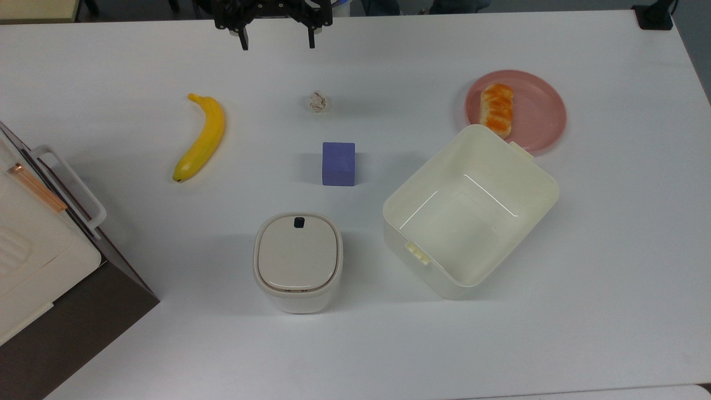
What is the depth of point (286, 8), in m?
0.612
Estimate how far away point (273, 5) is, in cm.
61.7
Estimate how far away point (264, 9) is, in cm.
62.3
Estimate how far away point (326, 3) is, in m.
0.619
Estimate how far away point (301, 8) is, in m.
0.641
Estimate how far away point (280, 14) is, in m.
0.633
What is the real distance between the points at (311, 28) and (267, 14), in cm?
6.0
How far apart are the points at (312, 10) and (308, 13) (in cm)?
0.7
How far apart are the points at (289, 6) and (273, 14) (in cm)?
2.8
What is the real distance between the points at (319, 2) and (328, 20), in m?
0.033
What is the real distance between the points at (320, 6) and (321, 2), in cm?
0.8
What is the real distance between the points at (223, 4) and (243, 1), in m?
0.025
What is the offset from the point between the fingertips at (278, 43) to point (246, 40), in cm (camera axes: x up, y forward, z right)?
0.2, -0.8, -4.4
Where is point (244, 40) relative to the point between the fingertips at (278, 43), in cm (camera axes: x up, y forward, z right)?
-0.3, -2.3, -4.3
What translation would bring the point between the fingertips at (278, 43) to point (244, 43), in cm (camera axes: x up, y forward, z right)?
-0.6, -2.0, -4.4
